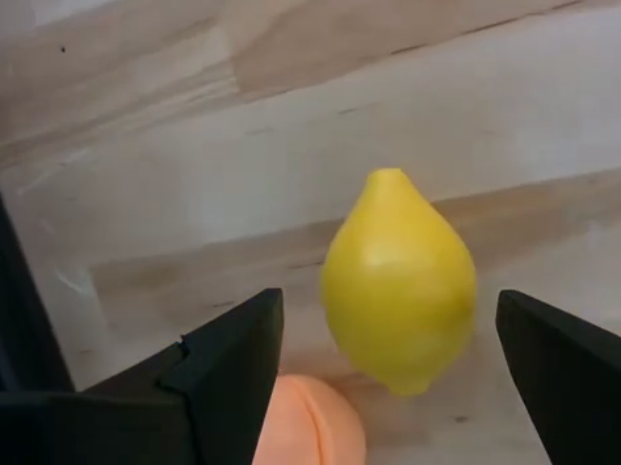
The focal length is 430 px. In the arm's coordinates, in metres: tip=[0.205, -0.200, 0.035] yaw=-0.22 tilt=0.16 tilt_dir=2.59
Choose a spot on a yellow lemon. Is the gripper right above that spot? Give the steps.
Yellow lemon: at (398, 284)
Going straight down, the gripper lands at: (393, 300)
Gap right in the picture ≈ 0.001 m
Gap up in the picture ≈ 0.003 m
Picture right, in the arm's axes = (cos(yaw), sin(yaw)) = (cos(-0.22), sin(-0.22)) = (0.976, -0.218)
Picture up, in the arm's axes = (-sin(yaw), cos(yaw)) = (0.218, 0.976)
Move = gap right × picture right + gap up × picture up = 0.001 × (0.976, -0.218) + 0.003 × (0.218, 0.976) = (0.002, 0.003) m
Goal = tip + move = (0.205, -0.200) + (0.002, 0.003) = (0.207, -0.197) m
Distance to move = √(0.002² + 0.003²) = 0.004 m
Lined up (within 0.02 m)? 0.004 < 0.02, so yes
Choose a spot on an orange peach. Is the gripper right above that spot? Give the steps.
Orange peach: at (311, 422)
Going straight down, the gripper lands at: (393, 300)
Gap right in the picture ≈ -0.025 m
Gap up in the picture ≈ -0.050 m
Picture right, in the arm's axes = (cos(yaw), sin(yaw)) = (cos(-0.22), sin(-0.22)) = (0.976, -0.218)
Picture up, in the arm's axes = (-sin(yaw), cos(yaw)) = (0.218, 0.976)
Move = gap right × picture right + gap up × picture up = -0.025 × (0.976, -0.218) + (-0.050) × (0.218, 0.976) = (-0.035, -0.043) m
Goal = tip + move = (0.205, -0.200) + (-0.035, -0.043) = (0.170, -0.243) m
Distance to move = √((-0.035)² + (-0.043)²) = 0.055 m
Lined up (within 0.02 m)? 0.055 ≥ 0.02, so no
